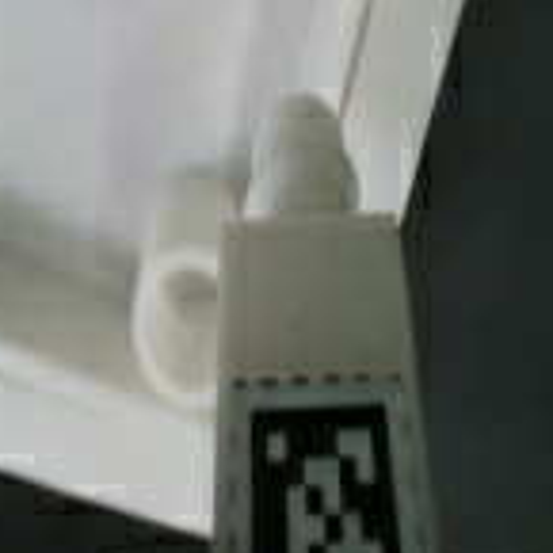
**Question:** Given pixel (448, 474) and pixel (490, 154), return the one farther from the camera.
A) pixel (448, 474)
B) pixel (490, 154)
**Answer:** A

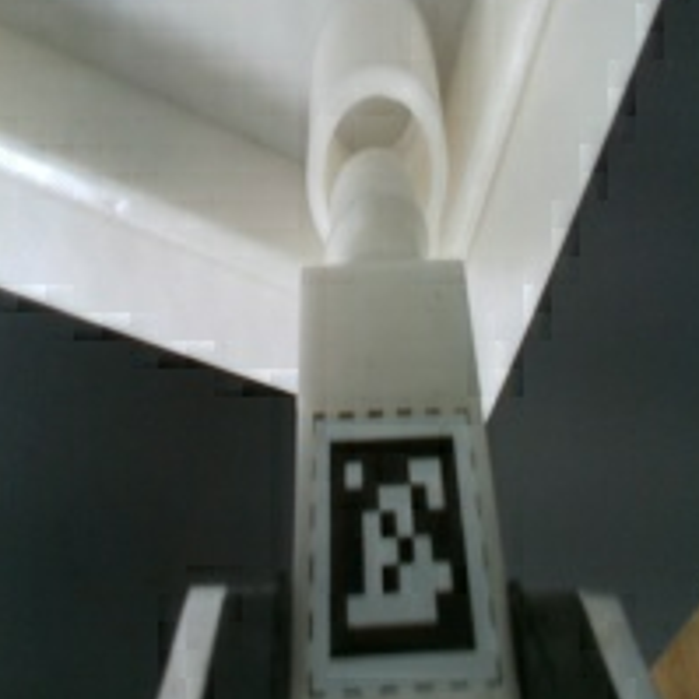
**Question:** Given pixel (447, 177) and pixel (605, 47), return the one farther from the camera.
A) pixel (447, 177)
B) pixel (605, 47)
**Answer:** A

